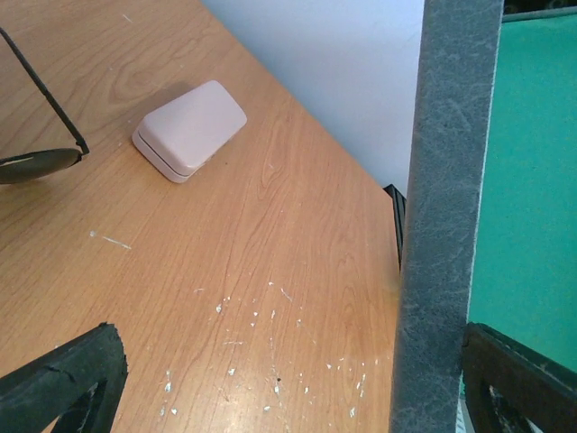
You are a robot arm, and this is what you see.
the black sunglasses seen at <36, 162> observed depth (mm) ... 226
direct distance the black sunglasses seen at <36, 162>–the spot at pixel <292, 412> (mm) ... 291
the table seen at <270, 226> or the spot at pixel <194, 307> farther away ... table seen at <270, 226>
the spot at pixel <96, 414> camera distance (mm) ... 82
